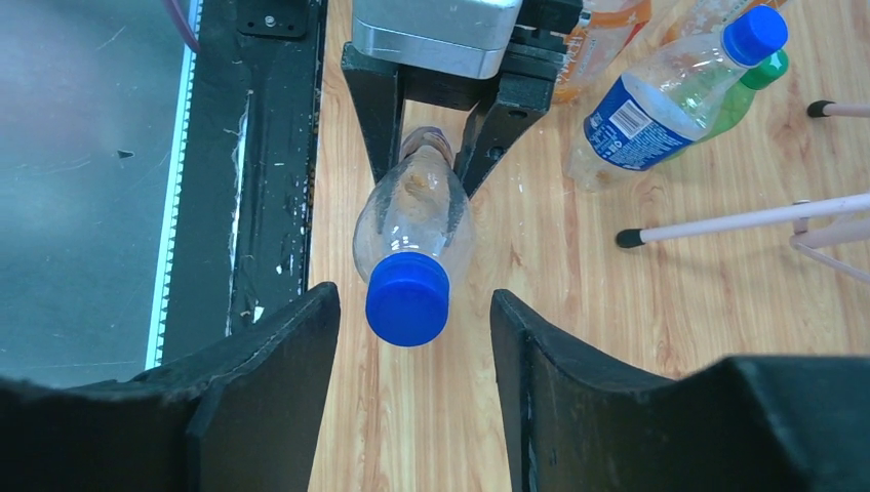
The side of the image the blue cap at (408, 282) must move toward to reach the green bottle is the right.
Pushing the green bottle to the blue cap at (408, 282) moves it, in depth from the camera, closer
